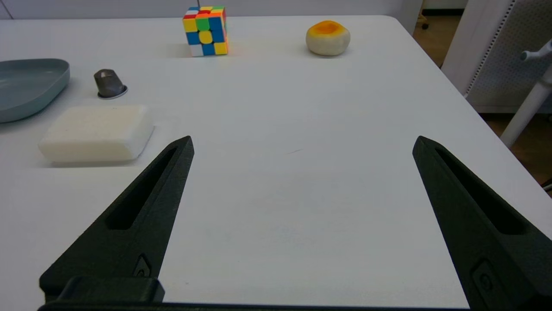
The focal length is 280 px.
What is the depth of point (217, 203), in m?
0.281
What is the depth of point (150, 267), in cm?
8.7
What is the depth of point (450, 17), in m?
2.561
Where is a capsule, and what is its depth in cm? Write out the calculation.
Pixel: (109, 83)
Endpoints: (107, 69), (114, 97)
Size in the image = sqrt((114 - 107)^2 + (97 - 69)^2) = 29 px
True size: about 4.0 cm
Distance from the camera = focal length * true size / size in the image = 280 * 4.0 / 29 = 38.6 cm
